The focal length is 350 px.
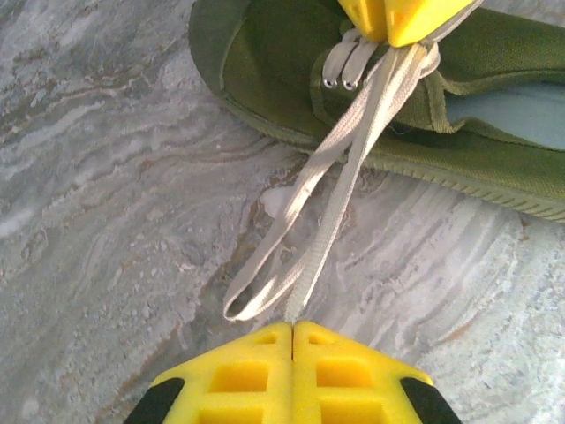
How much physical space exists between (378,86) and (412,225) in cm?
7.6

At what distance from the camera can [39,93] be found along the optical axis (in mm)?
257

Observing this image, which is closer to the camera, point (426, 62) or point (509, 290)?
point (426, 62)

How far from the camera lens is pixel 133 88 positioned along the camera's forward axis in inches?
9.49

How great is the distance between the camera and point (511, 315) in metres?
0.161

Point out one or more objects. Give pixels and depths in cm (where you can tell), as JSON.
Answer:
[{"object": "whitish laces", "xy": [349, 168]}, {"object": "shoe", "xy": [265, 62], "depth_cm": 18.5}]

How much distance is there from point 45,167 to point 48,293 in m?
0.088

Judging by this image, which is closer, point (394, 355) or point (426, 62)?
point (426, 62)

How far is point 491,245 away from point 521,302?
2.9 centimetres

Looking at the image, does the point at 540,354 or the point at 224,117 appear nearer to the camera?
the point at 540,354

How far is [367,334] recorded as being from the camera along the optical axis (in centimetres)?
17.1

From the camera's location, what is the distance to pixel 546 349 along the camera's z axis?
0.509ft

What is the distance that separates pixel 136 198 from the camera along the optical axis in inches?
8.50

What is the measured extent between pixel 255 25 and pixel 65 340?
21.0 cm

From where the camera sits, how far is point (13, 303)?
0.211 metres

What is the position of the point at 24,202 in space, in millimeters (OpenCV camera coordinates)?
(-177, -7, 231)

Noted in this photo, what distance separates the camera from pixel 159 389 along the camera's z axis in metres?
0.061

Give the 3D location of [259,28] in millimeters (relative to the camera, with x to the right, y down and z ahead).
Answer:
(-15, -101, 190)
